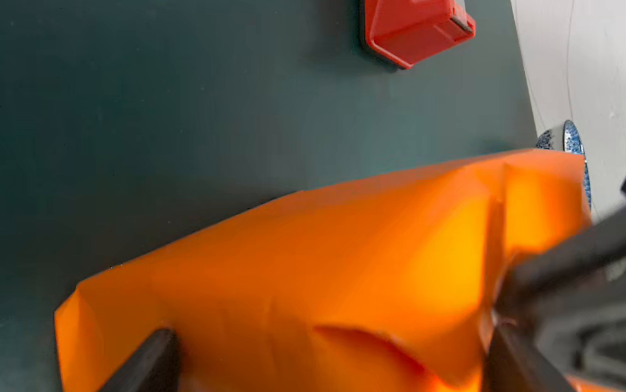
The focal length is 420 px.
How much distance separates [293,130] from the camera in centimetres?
23.3

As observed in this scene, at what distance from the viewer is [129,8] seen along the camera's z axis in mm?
166

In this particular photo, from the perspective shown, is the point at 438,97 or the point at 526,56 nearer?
the point at 438,97

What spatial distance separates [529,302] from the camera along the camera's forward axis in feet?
0.34

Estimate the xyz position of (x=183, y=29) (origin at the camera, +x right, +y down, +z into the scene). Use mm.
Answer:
(-59, -72, 184)

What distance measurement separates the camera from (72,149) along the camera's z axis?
5.98 inches

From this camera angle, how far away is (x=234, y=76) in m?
0.20

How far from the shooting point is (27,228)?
0.14 meters

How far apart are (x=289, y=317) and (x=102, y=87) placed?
0.12 m

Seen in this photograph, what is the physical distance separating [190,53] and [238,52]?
0.03 m

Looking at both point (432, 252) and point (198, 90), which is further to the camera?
point (198, 90)

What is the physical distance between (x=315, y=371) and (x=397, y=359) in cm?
1.6

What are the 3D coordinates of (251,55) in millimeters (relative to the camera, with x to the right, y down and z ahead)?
(-32, -69, 213)

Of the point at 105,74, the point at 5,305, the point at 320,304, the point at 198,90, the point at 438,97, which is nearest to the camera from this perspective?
the point at 320,304

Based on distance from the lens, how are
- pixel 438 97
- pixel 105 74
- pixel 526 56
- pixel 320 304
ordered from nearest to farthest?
pixel 320 304 → pixel 105 74 → pixel 438 97 → pixel 526 56

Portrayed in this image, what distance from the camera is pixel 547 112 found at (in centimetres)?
60.3

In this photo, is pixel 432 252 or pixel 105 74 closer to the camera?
pixel 432 252

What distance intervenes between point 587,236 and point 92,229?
0.512ft

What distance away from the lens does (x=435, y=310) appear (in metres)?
0.09

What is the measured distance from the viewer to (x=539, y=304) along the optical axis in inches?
3.99

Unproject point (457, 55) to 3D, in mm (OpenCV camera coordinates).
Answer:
(149, -135, 410)

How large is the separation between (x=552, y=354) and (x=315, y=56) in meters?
0.19

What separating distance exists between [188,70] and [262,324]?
0.13m
